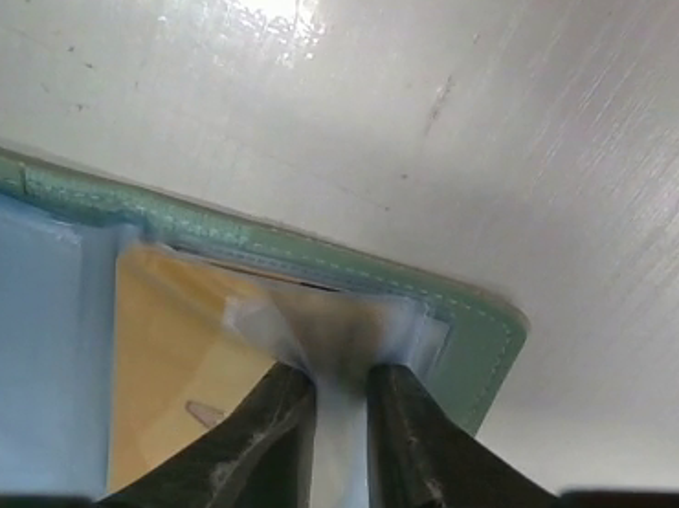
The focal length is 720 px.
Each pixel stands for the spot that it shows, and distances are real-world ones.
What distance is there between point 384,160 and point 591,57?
0.127 ft

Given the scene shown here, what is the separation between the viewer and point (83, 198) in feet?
0.46

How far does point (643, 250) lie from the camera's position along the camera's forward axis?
13.3 centimetres

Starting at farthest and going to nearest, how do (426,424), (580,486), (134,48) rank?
1. (580,486)
2. (134,48)
3. (426,424)

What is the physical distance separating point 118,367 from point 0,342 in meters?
0.03

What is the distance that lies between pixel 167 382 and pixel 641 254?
0.10m

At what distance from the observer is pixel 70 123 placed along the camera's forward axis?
0.441 ft

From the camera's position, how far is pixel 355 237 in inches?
5.50

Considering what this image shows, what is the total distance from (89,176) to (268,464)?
7.8 centimetres

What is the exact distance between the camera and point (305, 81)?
125 millimetres

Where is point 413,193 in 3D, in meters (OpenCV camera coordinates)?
(0.014, -0.011, 0.133)

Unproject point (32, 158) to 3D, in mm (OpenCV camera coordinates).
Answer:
(-59, -18, 139)

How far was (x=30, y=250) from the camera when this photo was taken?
0.476 ft

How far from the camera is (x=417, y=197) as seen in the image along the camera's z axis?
0.13 metres

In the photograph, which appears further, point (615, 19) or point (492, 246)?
point (492, 246)

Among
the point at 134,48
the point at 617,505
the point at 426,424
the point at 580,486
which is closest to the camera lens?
the point at 617,505

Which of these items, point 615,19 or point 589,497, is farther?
point 615,19

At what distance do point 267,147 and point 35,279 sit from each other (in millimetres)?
58

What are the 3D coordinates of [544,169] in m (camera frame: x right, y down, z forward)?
(0.037, -0.015, 0.127)

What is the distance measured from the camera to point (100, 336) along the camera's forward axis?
154 mm

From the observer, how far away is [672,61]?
11.5 cm

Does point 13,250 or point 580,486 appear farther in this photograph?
point 580,486

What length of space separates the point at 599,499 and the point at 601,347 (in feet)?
0.40
